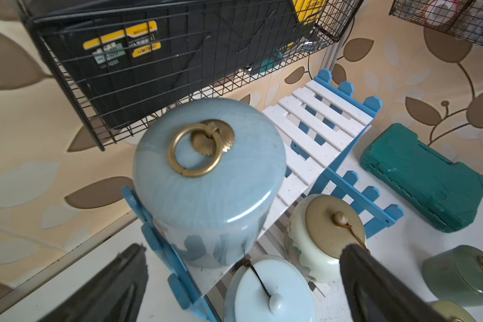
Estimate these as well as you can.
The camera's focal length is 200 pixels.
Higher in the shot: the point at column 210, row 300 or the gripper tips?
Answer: the gripper tips
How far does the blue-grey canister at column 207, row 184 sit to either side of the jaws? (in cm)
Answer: 1.7 centimetres left
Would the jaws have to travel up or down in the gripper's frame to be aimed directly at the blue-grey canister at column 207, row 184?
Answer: up
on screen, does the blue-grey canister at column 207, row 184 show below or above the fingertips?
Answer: above
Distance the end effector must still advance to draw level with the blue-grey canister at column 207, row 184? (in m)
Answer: 0.008 metres
